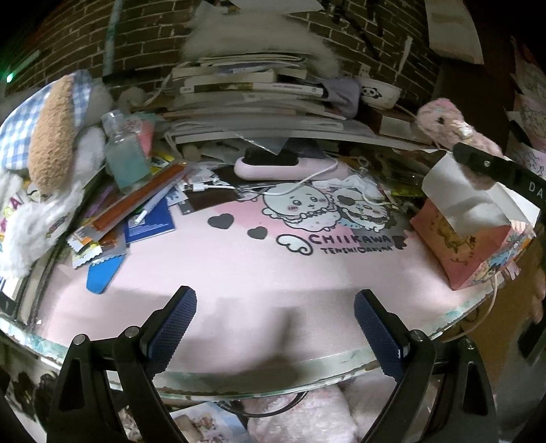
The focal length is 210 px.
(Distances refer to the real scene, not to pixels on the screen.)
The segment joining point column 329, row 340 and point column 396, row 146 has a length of 382 mm.
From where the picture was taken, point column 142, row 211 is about 205 mm away.
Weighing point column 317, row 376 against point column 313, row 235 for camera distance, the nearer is point column 317, row 376.
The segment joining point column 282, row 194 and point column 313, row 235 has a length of 81 mm.
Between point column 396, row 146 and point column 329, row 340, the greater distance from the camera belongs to point column 396, row 146.
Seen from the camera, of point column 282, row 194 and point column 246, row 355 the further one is point column 282, row 194.
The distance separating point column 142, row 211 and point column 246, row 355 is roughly 186 mm.
